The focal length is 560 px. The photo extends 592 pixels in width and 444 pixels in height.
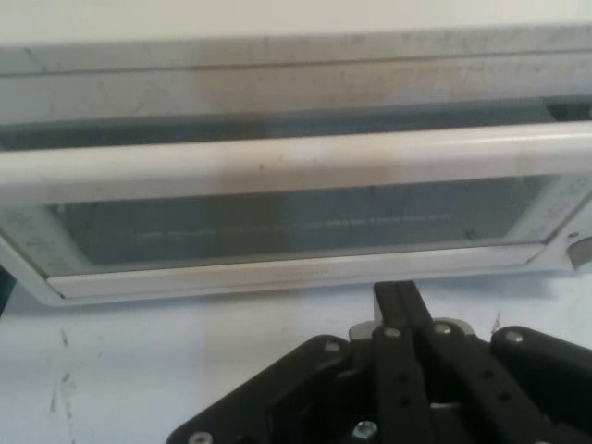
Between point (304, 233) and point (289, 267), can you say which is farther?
point (304, 233)

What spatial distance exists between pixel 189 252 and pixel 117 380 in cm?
11.9

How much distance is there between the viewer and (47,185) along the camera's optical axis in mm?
220

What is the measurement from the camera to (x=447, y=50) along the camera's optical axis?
24.8 cm

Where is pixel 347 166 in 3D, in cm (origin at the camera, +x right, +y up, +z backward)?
(2.1, 2.3, -23.2)

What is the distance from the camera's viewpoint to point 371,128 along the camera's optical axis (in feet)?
0.936

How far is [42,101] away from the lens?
250mm

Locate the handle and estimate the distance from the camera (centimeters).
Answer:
(297, 162), 22.7 centimeters

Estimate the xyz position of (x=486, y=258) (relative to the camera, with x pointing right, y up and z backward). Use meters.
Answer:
(0.155, -0.031, -0.461)

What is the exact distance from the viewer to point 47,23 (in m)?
0.230

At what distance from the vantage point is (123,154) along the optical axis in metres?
0.221

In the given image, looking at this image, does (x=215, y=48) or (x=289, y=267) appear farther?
(x=289, y=267)

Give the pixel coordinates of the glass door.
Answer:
(277, 222)

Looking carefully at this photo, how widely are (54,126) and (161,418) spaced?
0.894ft

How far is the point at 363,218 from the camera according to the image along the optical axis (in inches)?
20.11

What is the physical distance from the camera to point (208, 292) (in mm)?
465

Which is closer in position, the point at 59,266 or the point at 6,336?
the point at 59,266

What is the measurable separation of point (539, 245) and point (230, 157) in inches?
12.58

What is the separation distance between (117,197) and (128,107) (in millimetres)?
50
